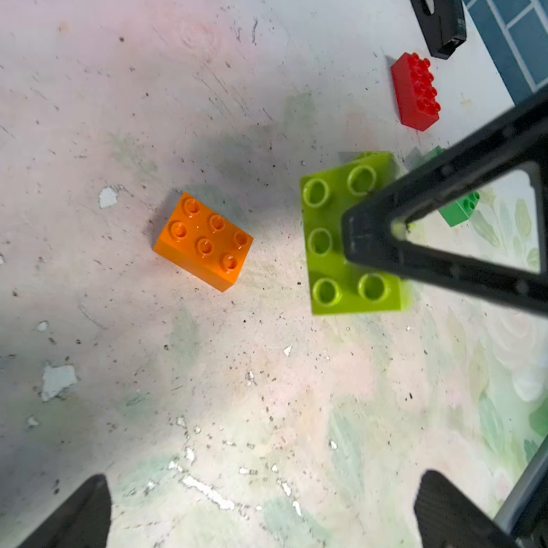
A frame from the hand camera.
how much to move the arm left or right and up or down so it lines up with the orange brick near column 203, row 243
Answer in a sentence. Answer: You'd go 3 cm to the left and 1 cm up.
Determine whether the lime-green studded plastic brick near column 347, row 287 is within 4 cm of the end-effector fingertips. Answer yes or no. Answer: No
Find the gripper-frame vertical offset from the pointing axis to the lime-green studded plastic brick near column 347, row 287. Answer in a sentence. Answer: The gripper's vertical error to the lime-green studded plastic brick near column 347, row 287, expressed in its own frame, is 3 cm up.
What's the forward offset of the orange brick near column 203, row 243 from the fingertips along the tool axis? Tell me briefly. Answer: 12 cm ahead.
